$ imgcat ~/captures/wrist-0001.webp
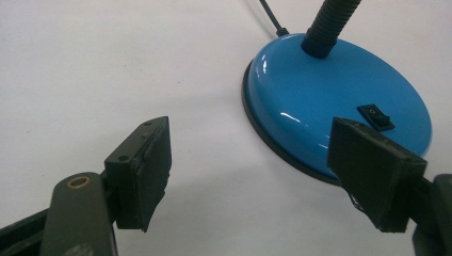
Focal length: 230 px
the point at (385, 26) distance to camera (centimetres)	30.5
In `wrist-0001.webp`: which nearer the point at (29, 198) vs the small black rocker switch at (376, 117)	point at (29, 198)
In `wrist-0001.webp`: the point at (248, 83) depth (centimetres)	16.7
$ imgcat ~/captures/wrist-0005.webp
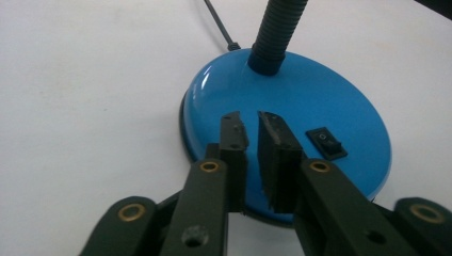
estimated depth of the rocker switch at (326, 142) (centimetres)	12.6
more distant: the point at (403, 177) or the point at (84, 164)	point at (403, 177)
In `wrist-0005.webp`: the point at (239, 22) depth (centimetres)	26.5
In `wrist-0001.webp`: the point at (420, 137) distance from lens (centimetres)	14.7
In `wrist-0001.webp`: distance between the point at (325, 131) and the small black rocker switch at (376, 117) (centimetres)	3.9
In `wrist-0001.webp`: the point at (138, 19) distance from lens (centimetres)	21.5
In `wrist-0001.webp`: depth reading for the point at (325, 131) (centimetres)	13.6
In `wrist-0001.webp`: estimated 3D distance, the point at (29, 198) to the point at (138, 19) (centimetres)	17.1
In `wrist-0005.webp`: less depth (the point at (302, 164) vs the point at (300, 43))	point at (302, 164)
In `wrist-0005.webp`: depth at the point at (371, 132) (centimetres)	14.2
